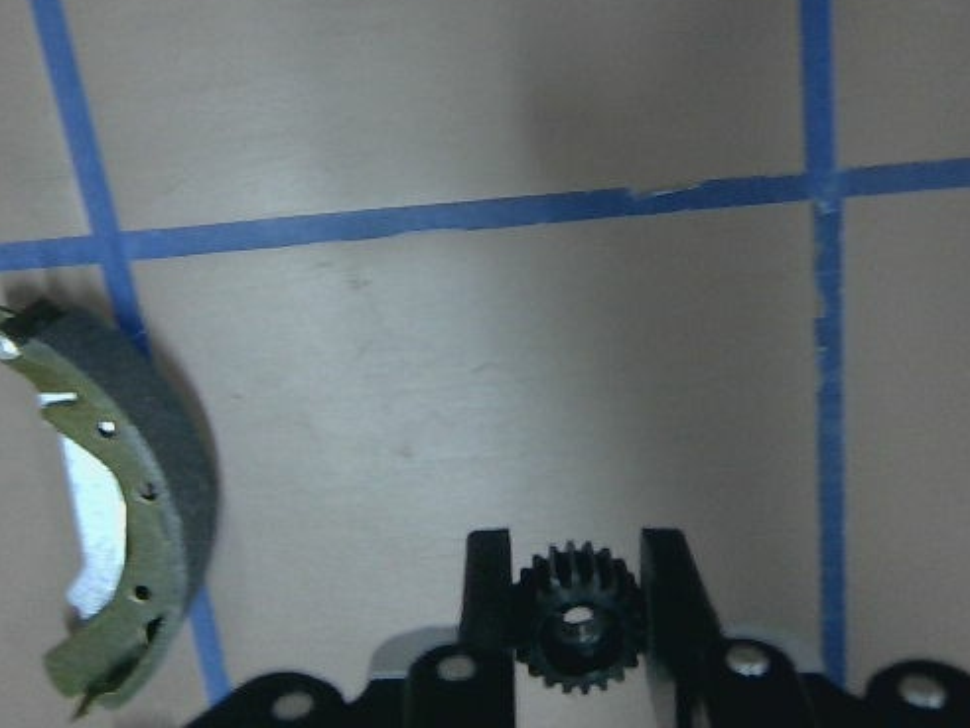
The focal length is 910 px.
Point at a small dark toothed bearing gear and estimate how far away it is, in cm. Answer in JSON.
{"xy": [580, 600], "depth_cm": 15.3}
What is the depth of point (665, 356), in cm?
31.4
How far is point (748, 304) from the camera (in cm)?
31.0
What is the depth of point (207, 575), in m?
0.332
